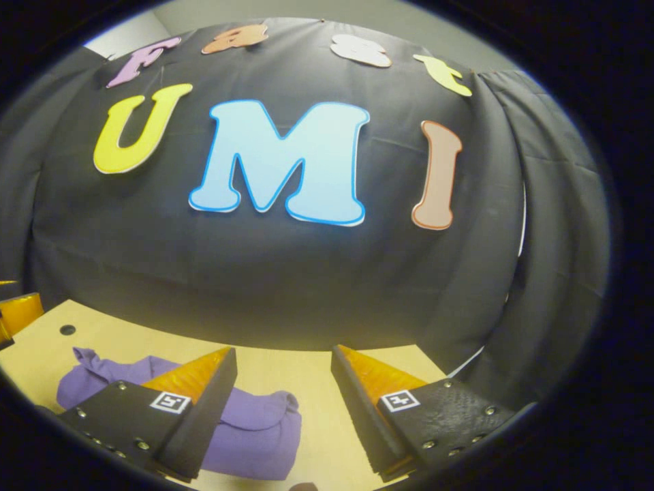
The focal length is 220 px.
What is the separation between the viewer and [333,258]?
44.5cm

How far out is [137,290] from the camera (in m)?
0.367

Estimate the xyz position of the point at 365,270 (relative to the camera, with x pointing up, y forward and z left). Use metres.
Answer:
(-0.060, 0.470, -0.085)

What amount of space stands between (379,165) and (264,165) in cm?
23.3

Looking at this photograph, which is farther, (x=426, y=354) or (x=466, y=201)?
(x=426, y=354)

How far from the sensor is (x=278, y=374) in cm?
38.7

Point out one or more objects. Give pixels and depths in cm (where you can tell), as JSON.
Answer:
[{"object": "black cloth wall", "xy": [272, 272], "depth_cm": 42.6}, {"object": "worktop", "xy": [108, 340]}, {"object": "garment", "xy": [259, 436]}]

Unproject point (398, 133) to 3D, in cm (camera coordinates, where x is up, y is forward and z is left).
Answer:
(29.1, 43.1, -18.0)

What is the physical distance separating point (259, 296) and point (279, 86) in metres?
0.556

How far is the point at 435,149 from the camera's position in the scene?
0.442 meters

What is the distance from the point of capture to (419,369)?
466 millimetres

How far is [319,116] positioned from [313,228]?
0.273m

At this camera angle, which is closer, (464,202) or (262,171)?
(262,171)

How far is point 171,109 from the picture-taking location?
32.7 cm

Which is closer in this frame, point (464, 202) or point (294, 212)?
point (294, 212)

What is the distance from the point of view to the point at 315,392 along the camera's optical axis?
35.1 cm

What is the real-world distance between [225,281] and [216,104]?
465 mm

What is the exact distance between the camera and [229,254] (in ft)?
1.320
